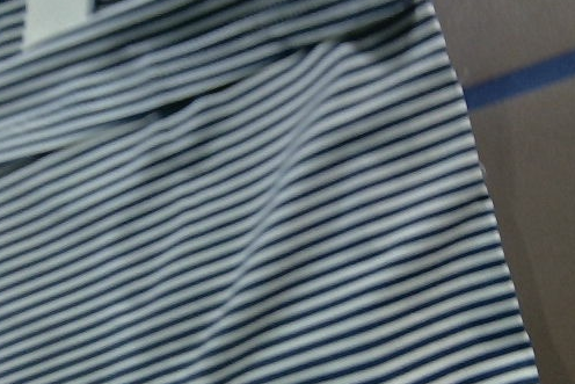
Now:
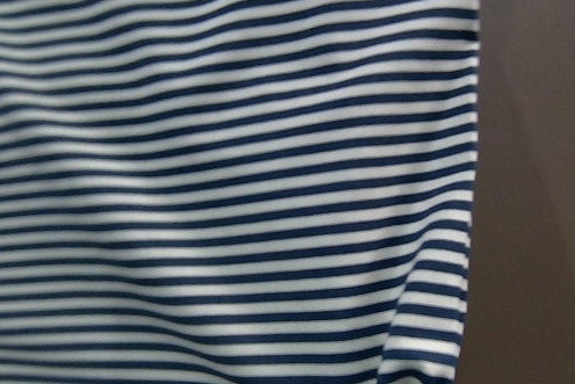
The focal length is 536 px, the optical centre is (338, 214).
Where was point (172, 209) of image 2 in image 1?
out of view
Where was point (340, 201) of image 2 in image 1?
out of view
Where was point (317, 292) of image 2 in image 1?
out of view
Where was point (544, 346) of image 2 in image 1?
out of view
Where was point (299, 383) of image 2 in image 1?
out of view
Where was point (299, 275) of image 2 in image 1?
out of view
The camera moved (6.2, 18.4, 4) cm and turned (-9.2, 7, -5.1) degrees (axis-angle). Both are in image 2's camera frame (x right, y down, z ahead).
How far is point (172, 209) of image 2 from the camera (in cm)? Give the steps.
Match in image 1: out of view, so can't triangulate
Estimated depth ≈ 21.4 cm
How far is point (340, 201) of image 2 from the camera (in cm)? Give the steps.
Match in image 1: out of view, so can't triangulate
Estimated depth ≈ 19.8 cm
